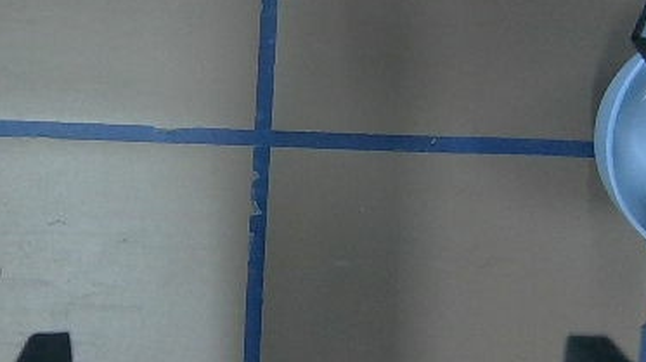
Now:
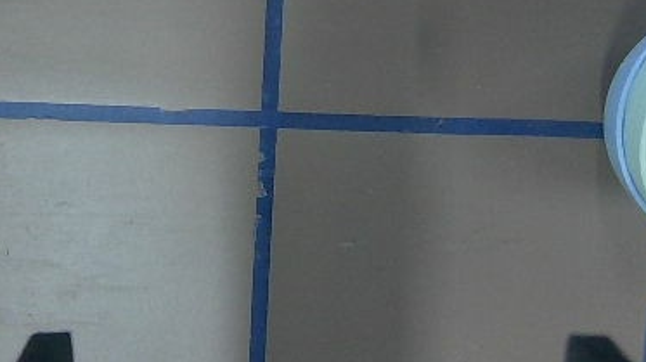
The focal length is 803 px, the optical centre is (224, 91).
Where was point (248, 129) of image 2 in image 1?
[242, 147]
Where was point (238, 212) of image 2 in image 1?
[231, 230]
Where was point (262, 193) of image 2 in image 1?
[256, 211]
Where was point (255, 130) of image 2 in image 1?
[249, 149]
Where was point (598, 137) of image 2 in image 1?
[589, 156]
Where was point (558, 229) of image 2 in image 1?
[550, 248]
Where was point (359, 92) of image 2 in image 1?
[352, 111]
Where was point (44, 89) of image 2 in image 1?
[39, 107]
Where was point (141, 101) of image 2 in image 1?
[135, 120]
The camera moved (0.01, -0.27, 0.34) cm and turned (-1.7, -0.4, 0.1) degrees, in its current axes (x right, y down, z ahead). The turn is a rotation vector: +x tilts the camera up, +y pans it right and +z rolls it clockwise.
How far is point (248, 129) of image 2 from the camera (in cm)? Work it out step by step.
Match in image 1: (242, 147)
Lens distortion: small
Corrected for the turn = (242, 147) rotated by (1.7, 0.4, -0.1) degrees = (248, 123)
Parallax in y = 123 - 129 = -6 px, too small to triangulate
Depth ~ 47.6 cm
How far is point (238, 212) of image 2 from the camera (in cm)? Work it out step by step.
Match in image 1: (231, 230)
Lens distortion: small
Corrected for the turn = (231, 230) rotated by (1.7, 0.4, -0.1) degrees = (237, 206)
Parallax in y = 206 - 212 = -6 px, too small to triangulate
Depth ~ 48.1 cm
